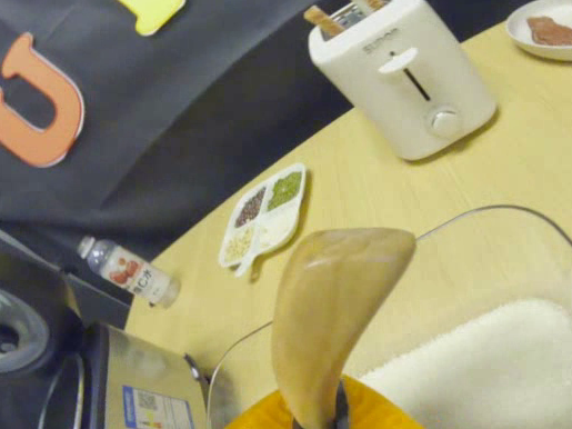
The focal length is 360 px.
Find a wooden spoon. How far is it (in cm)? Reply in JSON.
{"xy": [344, 267], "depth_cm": 8.4}
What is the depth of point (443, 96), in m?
0.278
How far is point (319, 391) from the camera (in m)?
0.099
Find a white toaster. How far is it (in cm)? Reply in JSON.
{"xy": [384, 50], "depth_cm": 25.0}
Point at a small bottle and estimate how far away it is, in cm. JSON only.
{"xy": [113, 261], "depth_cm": 49.7}
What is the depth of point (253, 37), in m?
0.526
